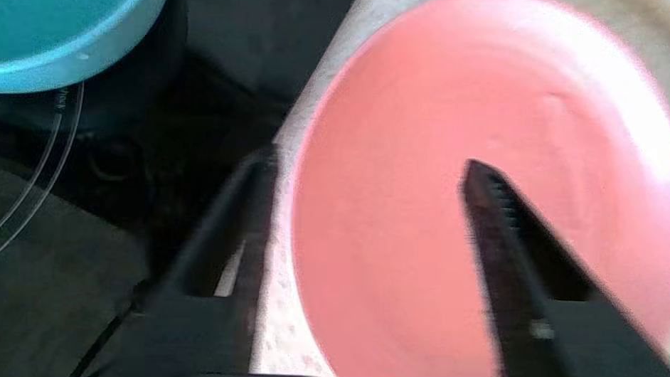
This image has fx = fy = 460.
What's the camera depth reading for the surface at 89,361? 17.3 centimeters
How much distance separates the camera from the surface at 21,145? 16.9 centimeters
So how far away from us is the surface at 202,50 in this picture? 19.1 centimeters
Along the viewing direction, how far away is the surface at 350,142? 21.2 centimeters
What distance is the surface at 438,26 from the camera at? 22.1 centimeters
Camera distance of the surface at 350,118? 21.0 centimeters
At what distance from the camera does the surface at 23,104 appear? 17.0 centimeters
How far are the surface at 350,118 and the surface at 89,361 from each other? 14.5 centimeters
